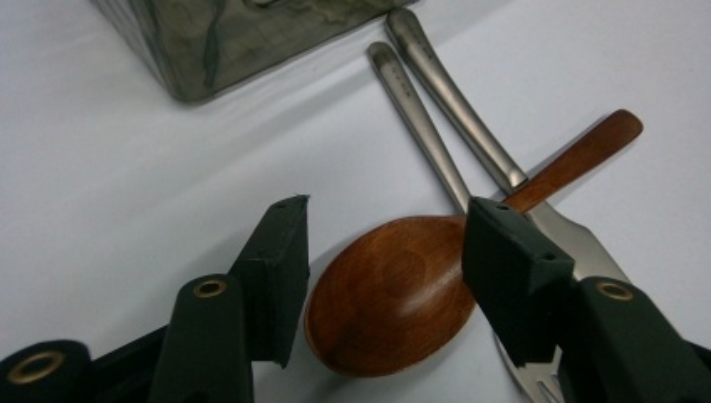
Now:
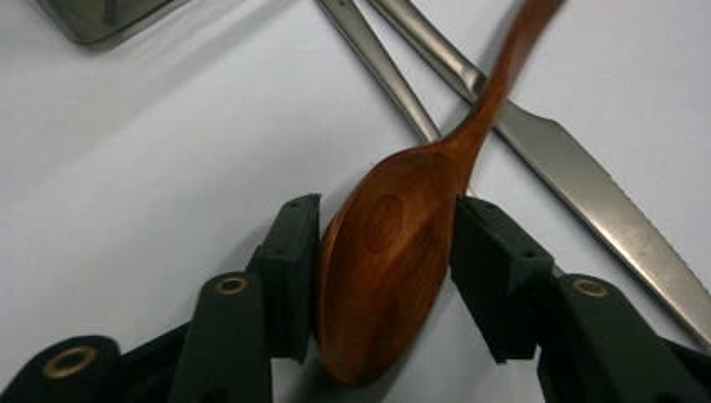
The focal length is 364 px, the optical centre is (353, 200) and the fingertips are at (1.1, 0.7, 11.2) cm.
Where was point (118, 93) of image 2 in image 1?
[203, 146]
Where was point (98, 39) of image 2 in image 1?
[195, 98]
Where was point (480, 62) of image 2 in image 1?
[529, 170]
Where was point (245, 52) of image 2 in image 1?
[317, 125]
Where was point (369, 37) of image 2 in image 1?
[427, 125]
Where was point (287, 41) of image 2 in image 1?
[355, 119]
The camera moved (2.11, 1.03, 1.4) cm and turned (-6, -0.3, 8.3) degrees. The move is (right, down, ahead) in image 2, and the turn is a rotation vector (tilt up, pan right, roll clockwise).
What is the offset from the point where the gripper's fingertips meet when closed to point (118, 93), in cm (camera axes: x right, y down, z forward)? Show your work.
Match in image 1: (203, 146)
Lens distortion: small
Without the rotation = (203, 146) rotated by (6, 0.3, -8.3) degrees = (193, 129)
Parallax in x = 193 - 118 = 75 px
Pixels from centre = 193 - 353 = -160 px
Depth = (focal length * move right - pixels from centre * move ahead) / parallax = (364 * 2.11 - (-160) * 1.4) / 75 = (768.04 - (-224)) / 75 = 992.04 / 75 = 13.2 cm
Right of the camera = (x - centre x) * depth / focal length = (118 - 353) * 13.2 / 364 = -8.5 cm
Down from the camera = (y - centre y) * depth / focal length = (93 - 200) * 13.2 / 364 = -3.9 cm
Offset = (right, down, depth) - fingertips = (-8.5, -3.9, 13.2) - (1.1, 0.7, 11.2) = (-9.6, -4.6, 2.0) cm
Would closing now pinch that exact spot? no
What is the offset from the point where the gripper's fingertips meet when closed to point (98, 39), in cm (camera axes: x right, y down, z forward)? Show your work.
Match in image 1: (195, 98)
Lens distortion: small
Without the rotation = (195, 98) rotated by (6, 0.3, -8.3) degrees = (176, 81)
Parallax in x = 176 - 98 = 78 px
Pixels from centre = 176 - 353 = -177 px
Depth = (focal length * move right - pixels from centre * move ahead) / parallax = (364 * 2.11 - (-177) * 1.4) / 78 = (768.04 - (-247.8)) / 78 = 1015.84 / 78 = 13.0 cm
Right of the camera ≈ -9.2 cm
Down from the camera ≈ -5.9 cm
Offset = (right, down, depth) - fingertips = (-9.2, -5.9, 13.0) - (1.1, 0.7, 11.2) = (-10.3, -6.6, 1.8) cm
Would closing now pinch that exact spot? no
